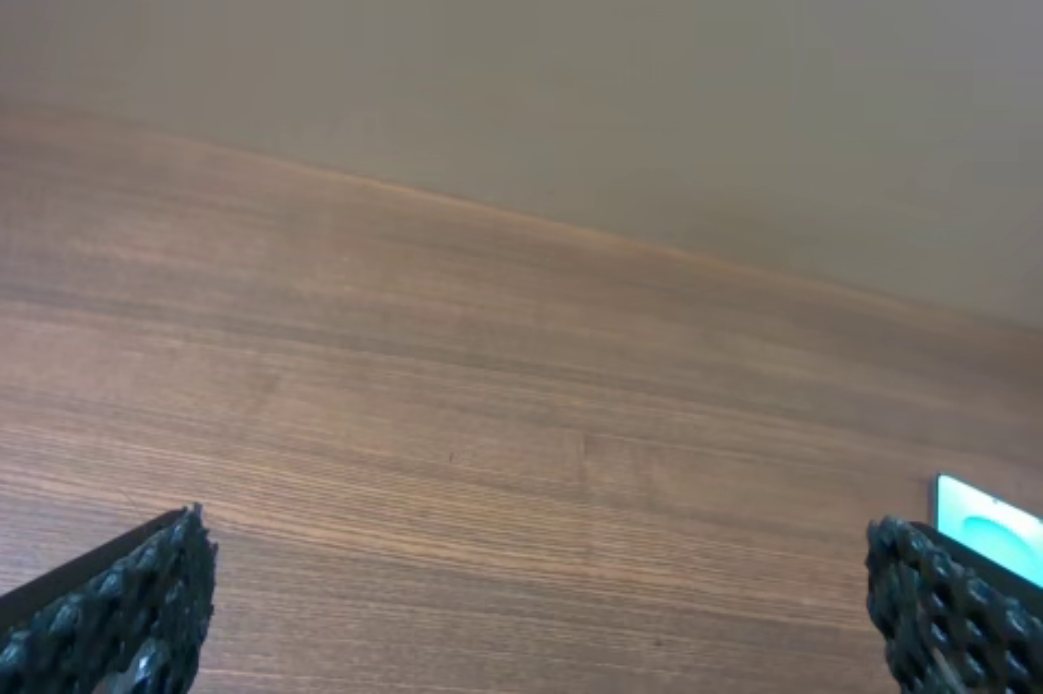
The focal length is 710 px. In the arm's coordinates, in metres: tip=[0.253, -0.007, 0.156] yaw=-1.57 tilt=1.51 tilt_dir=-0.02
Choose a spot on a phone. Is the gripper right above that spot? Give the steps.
Phone: at (978, 520)
Going straight down, the gripper lands: below the picture
Offset right in the picture: about 0.289 m
Offset up in the picture: about 0.218 m
Picture right, in the arm's axes = (cos(yaw), sin(yaw)) = (cos(-1.57), sin(-1.57)) = (0.001, -1.000)
Picture up, in the arm's axes = (-sin(yaw), cos(yaw)) = (1.000, 0.001)
Move = offset right * picture right + offset up * picture up = 0.289 * (0.001, -1.000) + 0.218 * (1.000, 0.001) = (0.218, -0.289) m
Goal = tip + move = (0.253, -0.007) + (0.218, -0.289) = (0.471, -0.296) m
Length of the move = sqrt(0.218^2 + (-0.289)^2) = 0.362 m
Lined up (within 0.02 m)? 0.362 >= 0.02, so no
